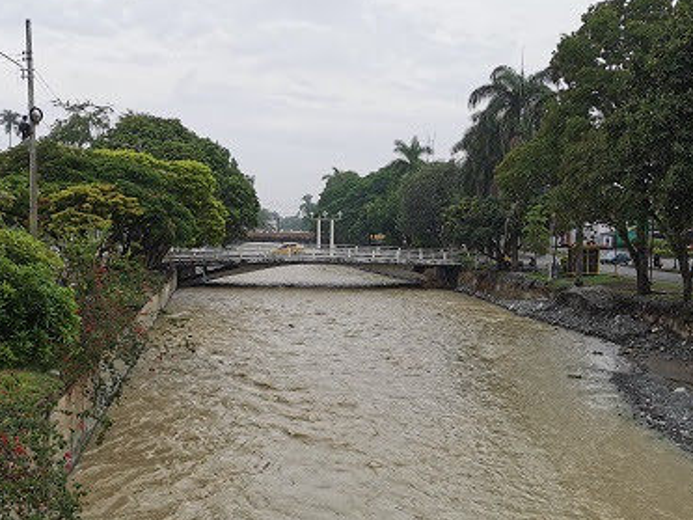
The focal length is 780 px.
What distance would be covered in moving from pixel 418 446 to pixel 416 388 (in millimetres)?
5096

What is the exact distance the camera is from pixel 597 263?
45841mm

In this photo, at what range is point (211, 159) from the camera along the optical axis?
50.4 m

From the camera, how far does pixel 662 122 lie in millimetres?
17300

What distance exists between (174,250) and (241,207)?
277 inches

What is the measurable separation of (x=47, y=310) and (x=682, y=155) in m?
13.4

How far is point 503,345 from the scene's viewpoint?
26.4m

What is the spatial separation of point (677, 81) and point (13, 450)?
52.8 feet

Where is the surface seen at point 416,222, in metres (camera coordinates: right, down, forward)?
(5.30, -2.81, 59.58)

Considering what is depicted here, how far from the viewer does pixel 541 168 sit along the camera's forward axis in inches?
1281

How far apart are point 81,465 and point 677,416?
11645 millimetres

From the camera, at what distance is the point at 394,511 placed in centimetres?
1105

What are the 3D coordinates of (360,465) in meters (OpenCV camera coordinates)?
(0.23, 3.47, 13.06)

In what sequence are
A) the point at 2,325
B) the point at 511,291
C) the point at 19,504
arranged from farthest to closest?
the point at 511,291 → the point at 2,325 → the point at 19,504

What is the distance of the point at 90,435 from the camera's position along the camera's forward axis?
13986 mm

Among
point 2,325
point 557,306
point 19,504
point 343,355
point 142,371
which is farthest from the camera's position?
point 557,306

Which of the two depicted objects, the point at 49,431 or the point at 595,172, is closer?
the point at 49,431

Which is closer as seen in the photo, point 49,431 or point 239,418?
point 49,431

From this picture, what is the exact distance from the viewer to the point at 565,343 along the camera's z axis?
87.3ft

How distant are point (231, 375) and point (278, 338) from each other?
277 inches

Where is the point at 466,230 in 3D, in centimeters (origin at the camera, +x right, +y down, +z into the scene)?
(692, -170, 4522)

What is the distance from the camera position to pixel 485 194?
48673mm

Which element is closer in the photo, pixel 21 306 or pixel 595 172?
pixel 21 306
